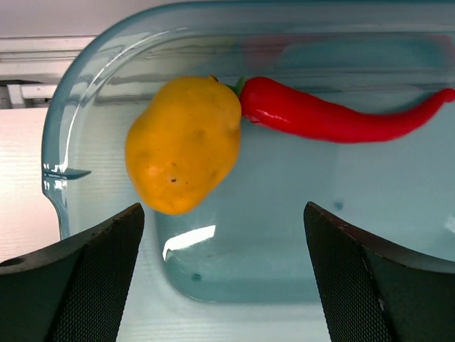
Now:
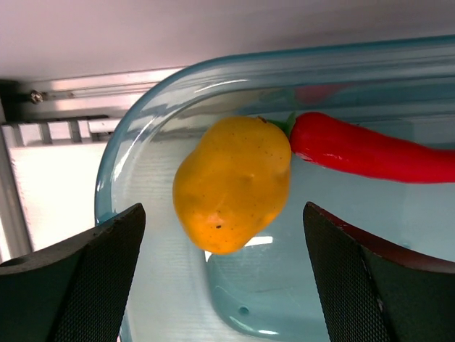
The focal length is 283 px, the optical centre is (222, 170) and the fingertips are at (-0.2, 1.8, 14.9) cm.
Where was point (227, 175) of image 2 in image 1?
[183, 128]
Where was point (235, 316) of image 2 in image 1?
[187, 284]
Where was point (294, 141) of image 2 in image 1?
[243, 103]
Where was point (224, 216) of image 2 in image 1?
[179, 170]
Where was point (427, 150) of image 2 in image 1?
[358, 114]
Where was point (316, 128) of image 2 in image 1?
[263, 91]
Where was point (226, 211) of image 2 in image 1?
[181, 164]
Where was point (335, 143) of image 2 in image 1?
[280, 106]
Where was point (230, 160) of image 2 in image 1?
[185, 113]
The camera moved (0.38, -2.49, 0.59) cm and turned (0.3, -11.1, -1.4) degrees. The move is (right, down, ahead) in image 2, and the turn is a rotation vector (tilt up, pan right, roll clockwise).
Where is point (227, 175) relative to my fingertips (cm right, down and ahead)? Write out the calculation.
Same point in image 1: (183, 128)
Lens distortion: small
Corrected for the turn = (183, 128) rotated by (-0.3, 11.1, 1.4) degrees = (239, 130)
Parallax in y = 130 - 175 = -45 px
Pixels from centre = 130 - 170 = -40 px
Depth = (focal length * move down - pixels from centre * move ahead) / parallax = (283 * (-2.49) - (-40) * 0.59) / (-45) = (-704.67 - (-23.6)) / (-45) = -681.07 / (-45) = 15.1 cm
Right of the camera = (x - centre x) * depth / focal length = (227 - 222) * 15.1 / 283 = 0.3 cm
Down from the camera = (y - centre y) * depth / focal length = (175 - 170) * 15.1 / 283 = 0.3 cm
From the fingertips = (right, down, depth) - fingertips = (0.3, 0.3, 15.1) - (-0.2, 1.8, 14.9) = (0.5, -1.5, 0.2) cm
Would closing now pinch that exact spot? maybe
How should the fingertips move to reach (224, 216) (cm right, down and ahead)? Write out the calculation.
Same point in image 1: (179, 170)
Lens distortion: small
Corrected for the turn = (179, 170) rotated by (-0.3, 11.1, 1.4) degrees = (234, 171)
Parallax in y = 171 - 216 = -45 px
Pixels from centre = 171 - 170 = 1 px
Depth = (focal length * move down - pixels from centre * move ahead) / parallax = (283 * (-2.49) - 1 * 0.59) / (-45) = (-704.67 - 0.59) / (-45) = -705.26 / (-45) = 15.7 cm
Right of the camera = (x - centre x) * depth / focal length = (224 - 222) * 15.7 / 283 = 0.1 cm
Down from the camera = (y - centre y) * depth / focal length = (216 - 170) * 15.7 / 283 = 2.6 cm
From the fingertips = (right, down, depth) - fingertips = (0.1, 2.6, 15.7) - (-0.2, 1.8, 14.9) = (0.3, 0.8, 0.8) cm
Would closing now pinch that exact spot? maybe
